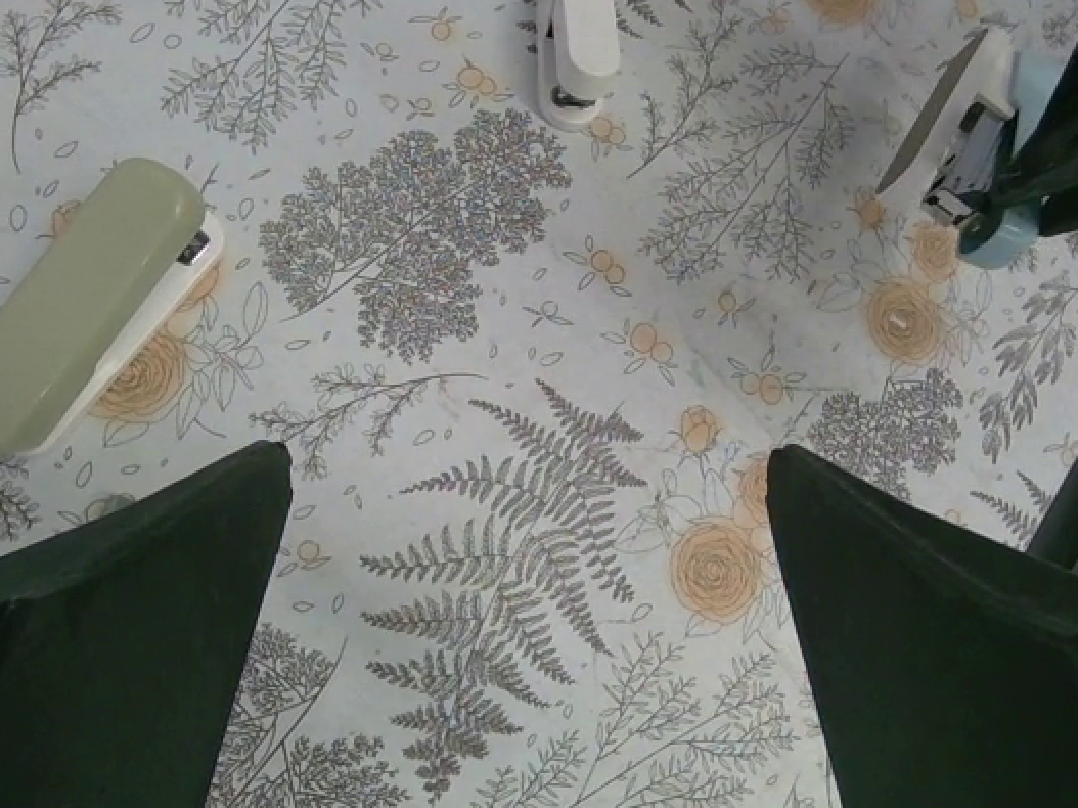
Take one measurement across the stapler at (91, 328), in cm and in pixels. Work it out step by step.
Physical span ≈ 4.5 cm
Endpoints: (29, 275), (129, 360)
Span in pixels = √((129 - 29)² + (360 - 275)²) = 131 px
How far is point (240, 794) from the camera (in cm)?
26.9
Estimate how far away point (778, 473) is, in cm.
14.6
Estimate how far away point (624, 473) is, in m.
0.32
